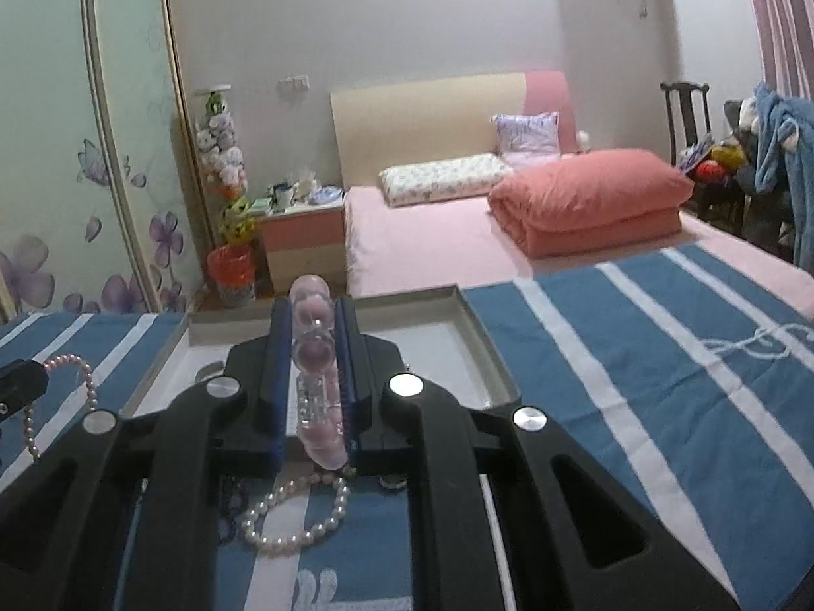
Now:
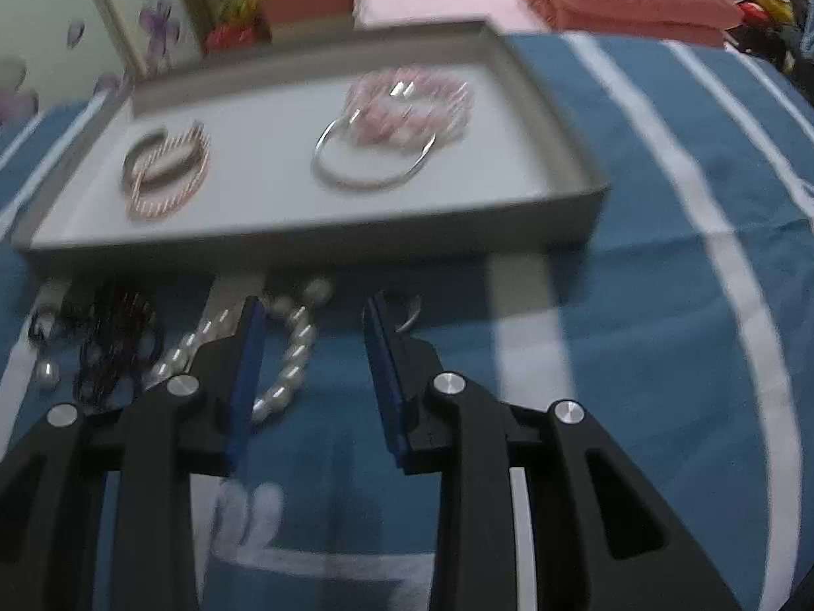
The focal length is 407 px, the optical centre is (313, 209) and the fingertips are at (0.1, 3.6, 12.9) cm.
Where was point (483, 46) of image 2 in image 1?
[452, 305]
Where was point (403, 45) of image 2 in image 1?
[390, 309]
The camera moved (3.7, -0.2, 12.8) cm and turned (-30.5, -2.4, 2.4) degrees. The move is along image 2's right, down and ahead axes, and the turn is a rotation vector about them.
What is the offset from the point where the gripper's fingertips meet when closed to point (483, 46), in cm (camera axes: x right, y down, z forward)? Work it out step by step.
Same point in image 1: (452, 305)
Lens distortion: too large to triangulate
Estimated depth ≈ 26.5 cm
Right of the camera ≈ 12.6 cm
Down from the camera ≈ -12.0 cm
Offset = (right, down, depth) - fingertips = (12.6, -12.0, 26.5) - (0.1, 3.6, 12.9) = (12.5, -15.6, 13.6) cm
If I closed now, would that point be between the fingertips? no
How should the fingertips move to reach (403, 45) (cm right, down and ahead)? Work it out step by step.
Same point in image 1: (390, 309)
Lens distortion: too large to triangulate
Estimated depth ≈ 27.9 cm
Right of the camera ≈ 6.7 cm
Down from the camera ≈ -12.1 cm
Offset = (right, down, depth) - fingertips = (6.7, -12.1, 27.9) - (0.1, 3.6, 12.9) = (6.6, -15.7, 15.0) cm
If I closed now, would that point be between the fingertips? no
